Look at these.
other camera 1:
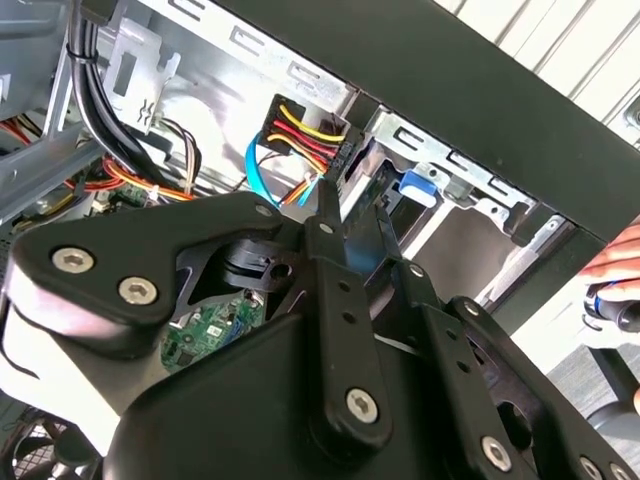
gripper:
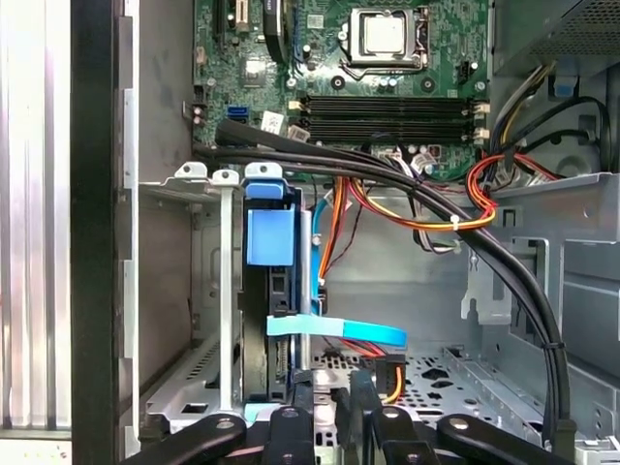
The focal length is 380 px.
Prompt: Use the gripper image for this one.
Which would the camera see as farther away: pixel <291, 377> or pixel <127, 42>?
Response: pixel <291, 377>

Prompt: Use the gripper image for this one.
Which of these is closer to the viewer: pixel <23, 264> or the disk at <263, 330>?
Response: the disk at <263, 330>

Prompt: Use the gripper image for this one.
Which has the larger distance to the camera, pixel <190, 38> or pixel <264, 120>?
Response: pixel <190, 38>

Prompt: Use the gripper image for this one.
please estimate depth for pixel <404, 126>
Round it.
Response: 31 cm

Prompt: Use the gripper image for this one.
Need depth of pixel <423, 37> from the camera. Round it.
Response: 32 cm

